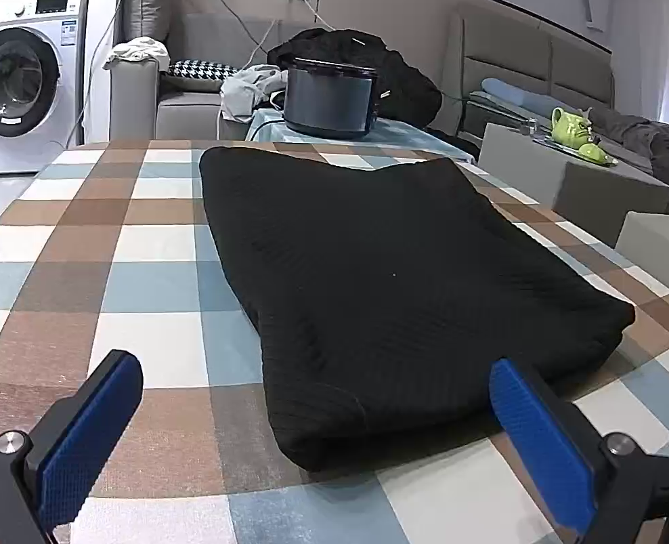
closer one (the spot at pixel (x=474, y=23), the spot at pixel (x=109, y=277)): spot at pixel (x=109, y=277)
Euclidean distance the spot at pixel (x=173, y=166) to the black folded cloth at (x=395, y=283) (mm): 382
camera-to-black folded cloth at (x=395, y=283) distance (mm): 332
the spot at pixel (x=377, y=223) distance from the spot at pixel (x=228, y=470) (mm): 297
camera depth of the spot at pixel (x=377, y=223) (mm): 423
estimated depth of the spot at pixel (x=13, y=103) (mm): 1527
